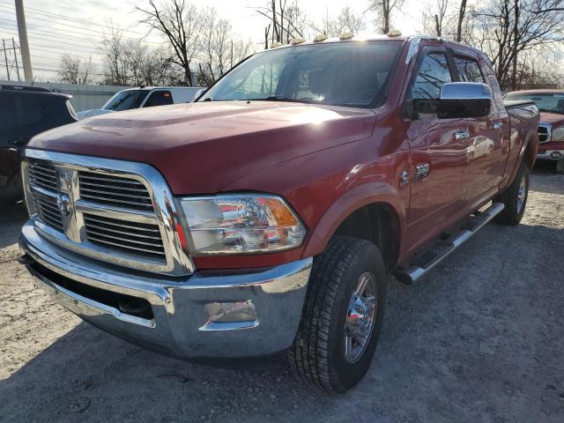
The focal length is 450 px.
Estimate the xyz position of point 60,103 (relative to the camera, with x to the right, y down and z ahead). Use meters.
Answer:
(-3.05, -1.49, 6.16)

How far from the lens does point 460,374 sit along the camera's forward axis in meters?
2.58

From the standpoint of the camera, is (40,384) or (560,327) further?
(560,327)

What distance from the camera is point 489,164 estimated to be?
13.3 ft

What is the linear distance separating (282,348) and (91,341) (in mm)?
1579

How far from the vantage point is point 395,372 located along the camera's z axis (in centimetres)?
261

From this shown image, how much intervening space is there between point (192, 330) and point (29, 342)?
1.71m

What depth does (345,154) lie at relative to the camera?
218cm

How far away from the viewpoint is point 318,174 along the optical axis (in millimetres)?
1983

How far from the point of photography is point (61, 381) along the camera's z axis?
2477 mm

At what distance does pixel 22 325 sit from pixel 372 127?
106 inches

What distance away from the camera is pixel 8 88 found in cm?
574

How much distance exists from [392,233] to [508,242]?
294cm

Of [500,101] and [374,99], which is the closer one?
[374,99]

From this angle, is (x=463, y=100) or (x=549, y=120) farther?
(x=549, y=120)

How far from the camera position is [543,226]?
565 centimetres

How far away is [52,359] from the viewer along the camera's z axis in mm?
2689

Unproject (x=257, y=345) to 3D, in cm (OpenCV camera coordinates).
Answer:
(-10, 56, 186)

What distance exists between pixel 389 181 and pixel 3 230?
4.94m

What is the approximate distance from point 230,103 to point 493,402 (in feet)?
7.80

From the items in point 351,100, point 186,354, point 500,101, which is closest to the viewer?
point 186,354

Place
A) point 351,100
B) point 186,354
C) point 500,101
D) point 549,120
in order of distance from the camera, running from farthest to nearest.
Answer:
point 549,120, point 500,101, point 351,100, point 186,354

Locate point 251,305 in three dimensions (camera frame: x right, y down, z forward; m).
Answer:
(-0.12, 0.38, 1.79)
